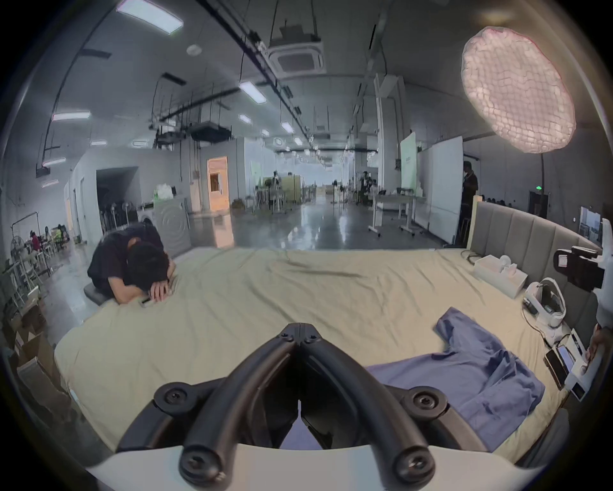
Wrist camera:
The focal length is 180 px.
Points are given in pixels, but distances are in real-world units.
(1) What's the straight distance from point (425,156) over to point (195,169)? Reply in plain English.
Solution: A string stretched from point (425,156) to point (195,169) would measure 8.055 m.
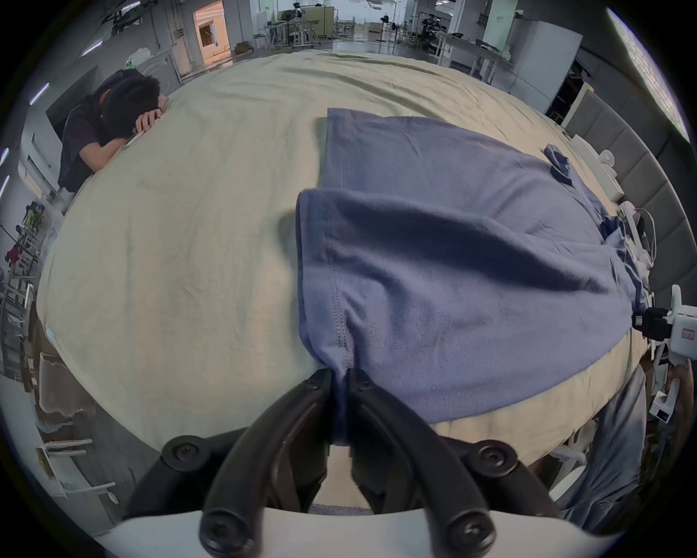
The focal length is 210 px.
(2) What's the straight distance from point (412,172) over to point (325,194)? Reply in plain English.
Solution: A string stretched from point (412,172) to point (325,194) would measure 0.099 m.
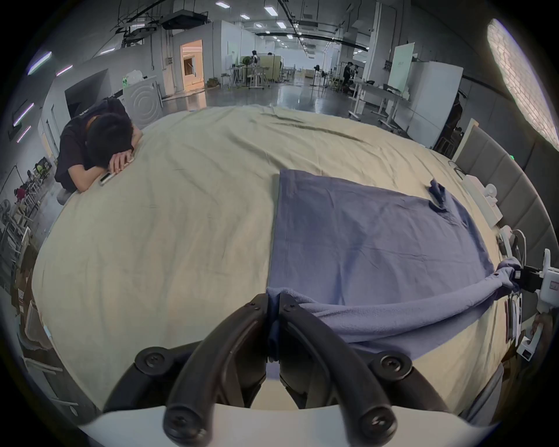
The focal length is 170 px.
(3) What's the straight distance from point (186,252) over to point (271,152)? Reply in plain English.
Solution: A string stretched from point (186,252) to point (271,152) would measure 0.301 m.
